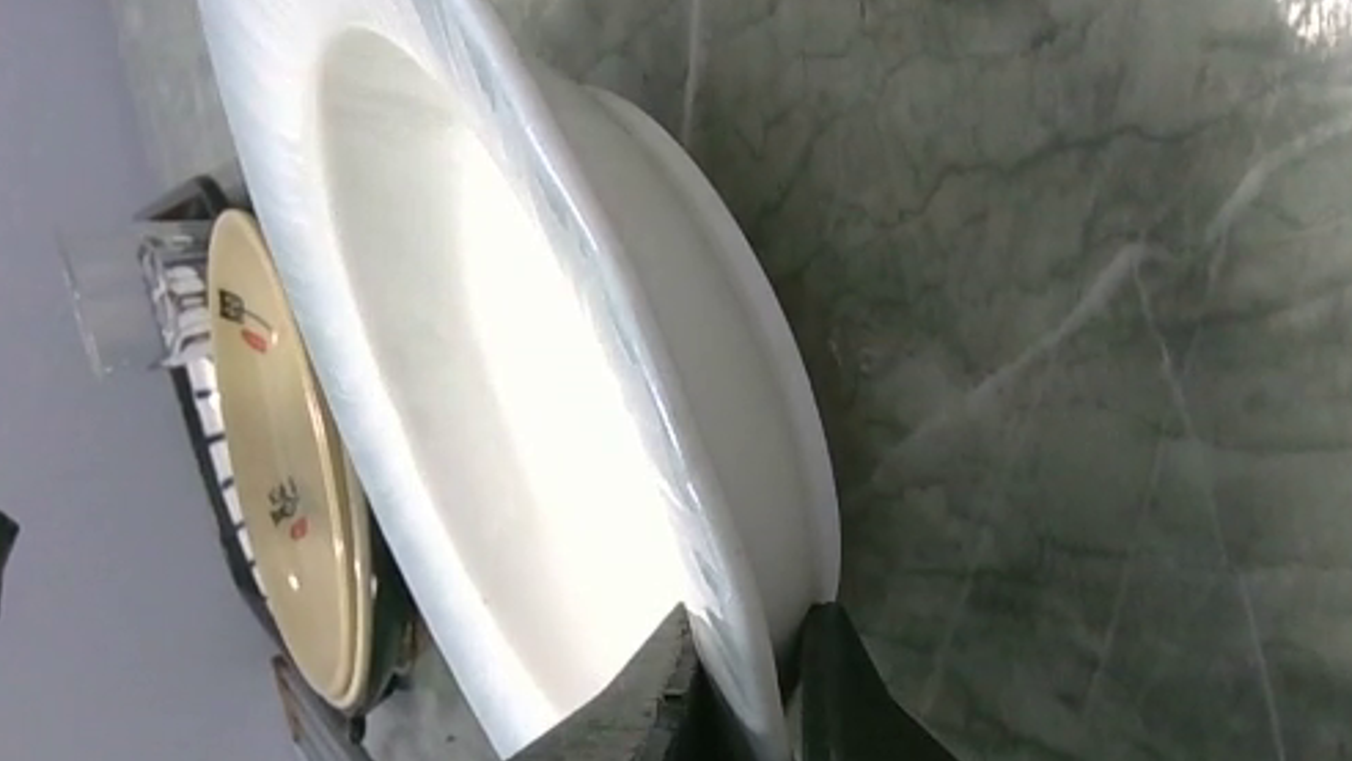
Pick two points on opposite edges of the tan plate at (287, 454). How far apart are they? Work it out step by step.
True span: about 15.1 cm
Opposite edges: (236, 213), (341, 705)
Span in the image = sqrt((341 - 236)^2 + (705 - 213)^2) = 503 px
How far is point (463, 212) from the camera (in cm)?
19.0
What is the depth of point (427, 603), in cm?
22.7
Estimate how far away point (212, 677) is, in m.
0.784
